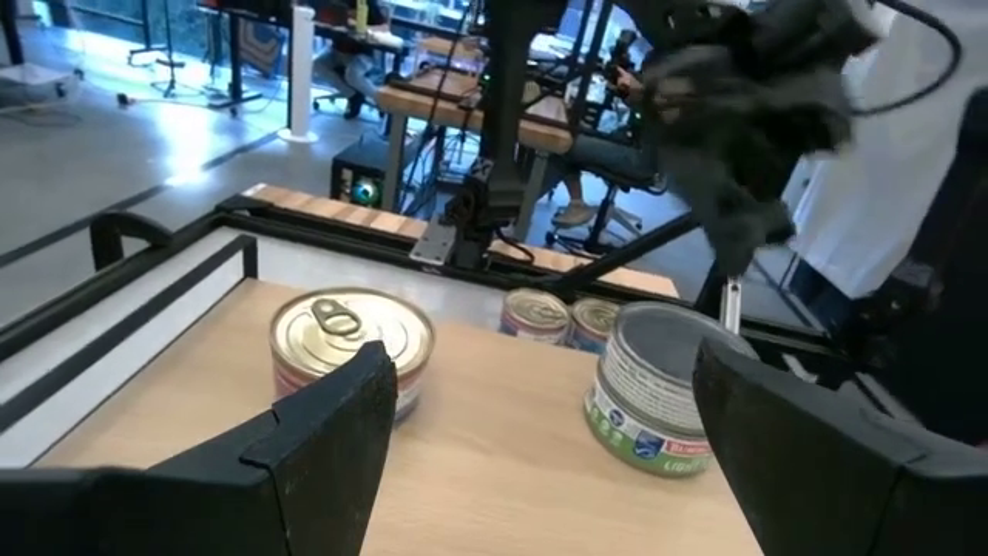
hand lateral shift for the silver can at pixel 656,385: right by 7.1 cm
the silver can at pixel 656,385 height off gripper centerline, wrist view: down by 8.2 cm
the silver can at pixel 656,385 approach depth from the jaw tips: 12.8 cm
